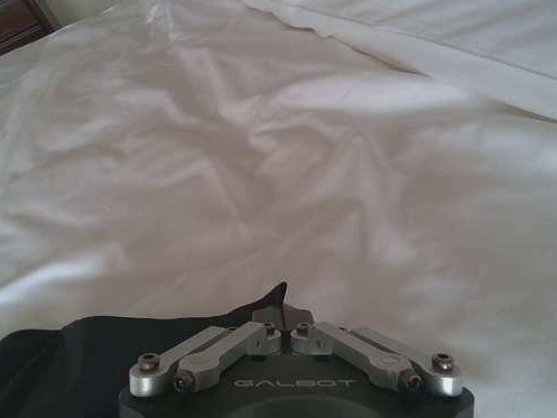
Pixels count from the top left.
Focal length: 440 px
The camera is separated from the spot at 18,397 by 26.3 centimeters.
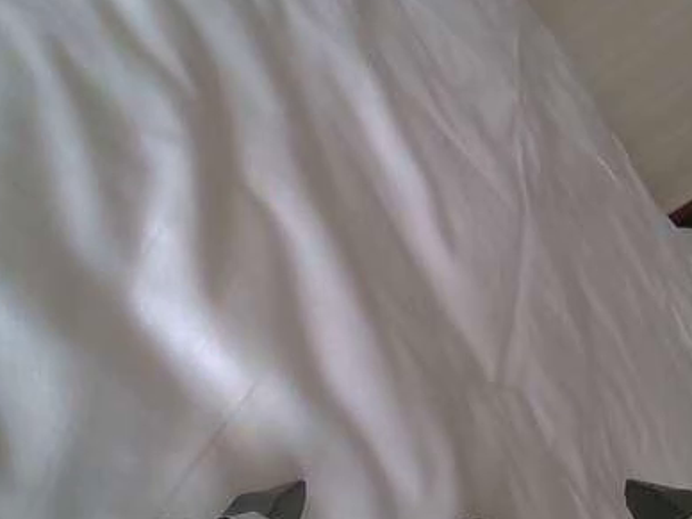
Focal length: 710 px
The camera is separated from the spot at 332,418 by 23.8 centimeters.
